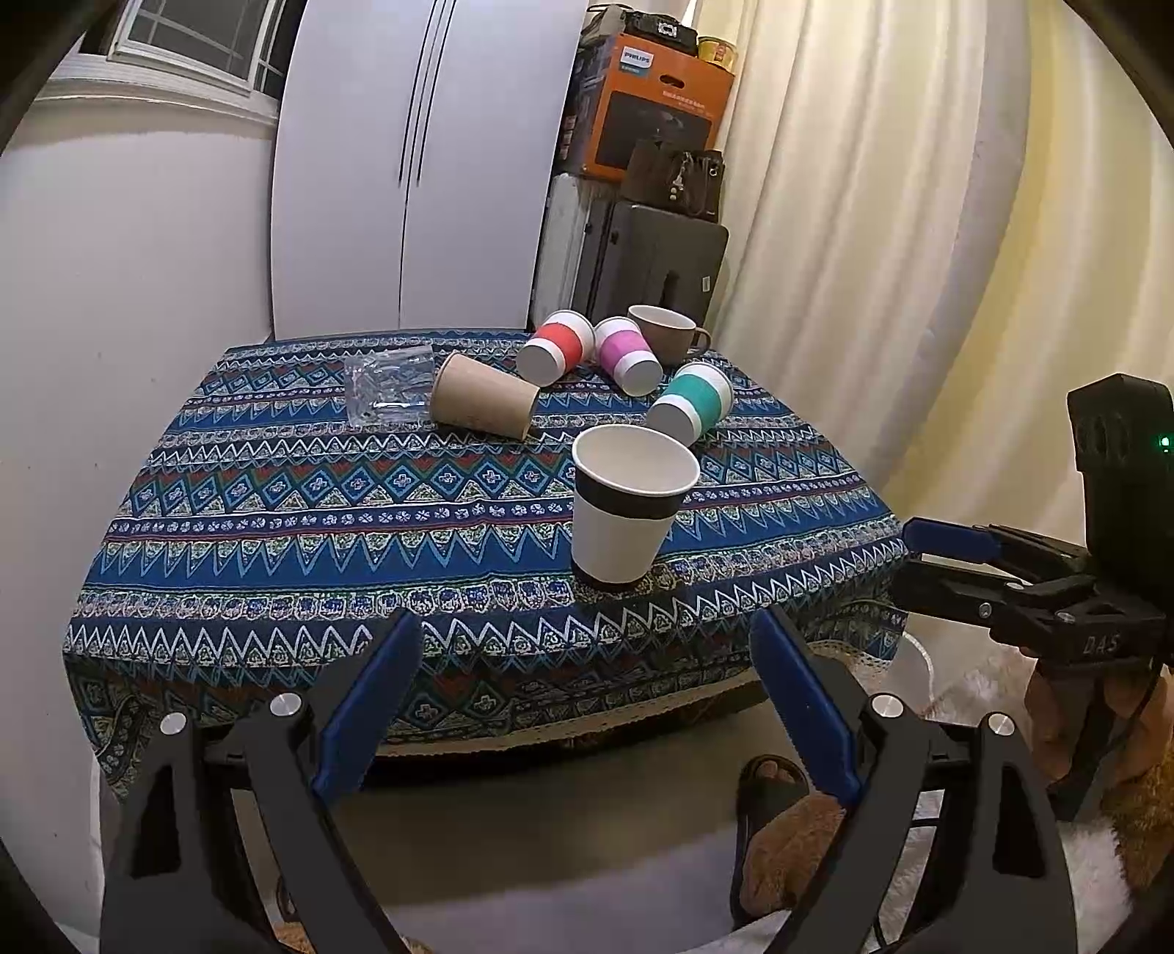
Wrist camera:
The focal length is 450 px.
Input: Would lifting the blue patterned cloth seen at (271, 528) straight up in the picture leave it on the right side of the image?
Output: no
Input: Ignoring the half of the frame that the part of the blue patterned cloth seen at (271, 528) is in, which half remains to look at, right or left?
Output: right
